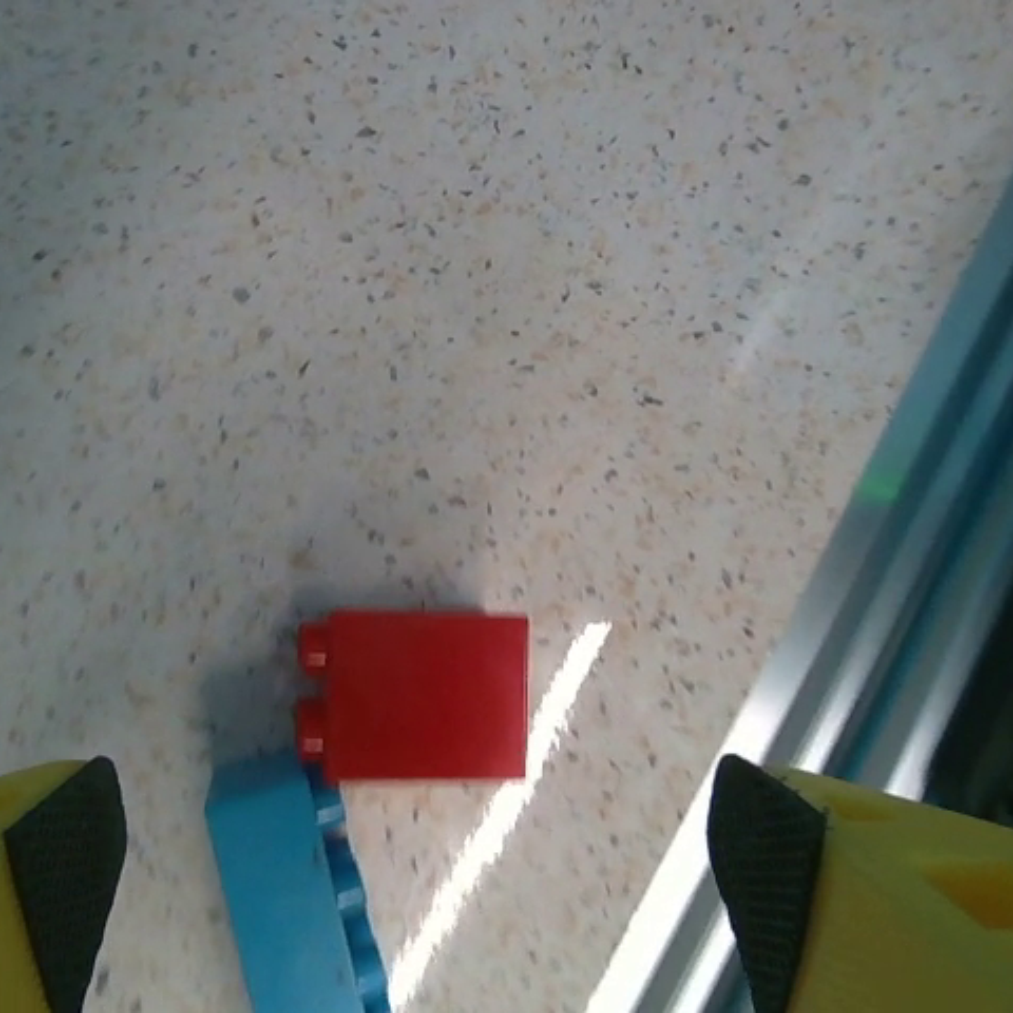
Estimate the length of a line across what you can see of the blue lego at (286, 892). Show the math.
True size ~ 2.4 cm
Edges: (228, 907), (357, 875)
Size in pixels = sqrt((357 - 228)**2 + (907 - 875)**2) = 133 px
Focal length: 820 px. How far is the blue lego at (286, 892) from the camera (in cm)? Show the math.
Distance from the camera = focal length * true size / size in pixels = 820 * 2.4 / 133 = 14.8 cm
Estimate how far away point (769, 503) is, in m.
0.204
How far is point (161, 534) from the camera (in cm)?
17.8
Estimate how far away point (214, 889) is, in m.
0.173
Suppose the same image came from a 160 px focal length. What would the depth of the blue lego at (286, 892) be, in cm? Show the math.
Distance from the camera = focal length * true size / size in pixels = 160 * 2.4 / 133 = 2.9 cm
